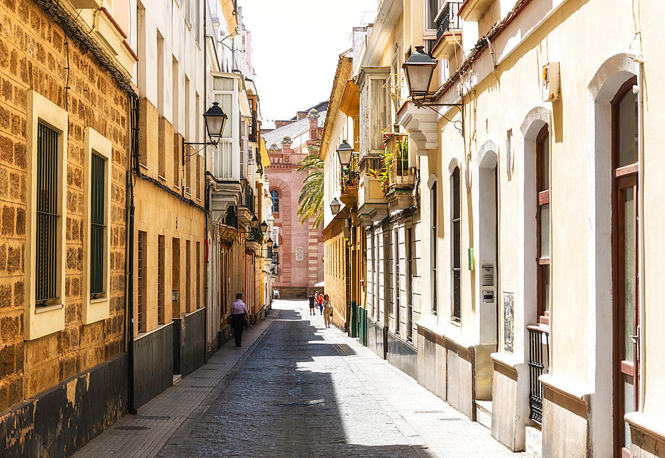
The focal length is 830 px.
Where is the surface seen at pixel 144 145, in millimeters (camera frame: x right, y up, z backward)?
(-2891, 1286, -12760)

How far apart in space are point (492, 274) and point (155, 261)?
612 cm

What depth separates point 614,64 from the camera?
6164 millimetres

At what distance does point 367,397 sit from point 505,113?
5.99 meters

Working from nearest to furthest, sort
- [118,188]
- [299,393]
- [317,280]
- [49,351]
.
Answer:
[49,351], [118,188], [299,393], [317,280]

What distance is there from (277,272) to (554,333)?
66.3m

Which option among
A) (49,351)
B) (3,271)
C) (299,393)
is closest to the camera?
(3,271)

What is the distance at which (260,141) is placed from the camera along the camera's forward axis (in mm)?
45410

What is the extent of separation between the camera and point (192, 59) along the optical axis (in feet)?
61.8

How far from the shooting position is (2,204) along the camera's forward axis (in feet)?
21.4

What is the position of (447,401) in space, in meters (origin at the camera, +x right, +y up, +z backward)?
(1.73, -2.60, -12.44)

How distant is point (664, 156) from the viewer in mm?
5284

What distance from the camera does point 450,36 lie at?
1193cm

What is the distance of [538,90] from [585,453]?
3.52m

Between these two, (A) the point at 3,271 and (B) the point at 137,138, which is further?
(B) the point at 137,138

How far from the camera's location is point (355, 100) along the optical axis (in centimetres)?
2652

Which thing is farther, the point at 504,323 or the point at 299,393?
the point at 299,393

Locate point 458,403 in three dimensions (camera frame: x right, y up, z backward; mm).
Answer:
(1775, -2465, -11686)

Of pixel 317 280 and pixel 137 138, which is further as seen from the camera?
pixel 317 280

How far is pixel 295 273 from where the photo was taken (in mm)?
73375

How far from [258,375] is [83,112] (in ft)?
30.9

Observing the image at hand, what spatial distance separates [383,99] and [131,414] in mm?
11168

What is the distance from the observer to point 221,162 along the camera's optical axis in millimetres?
22346
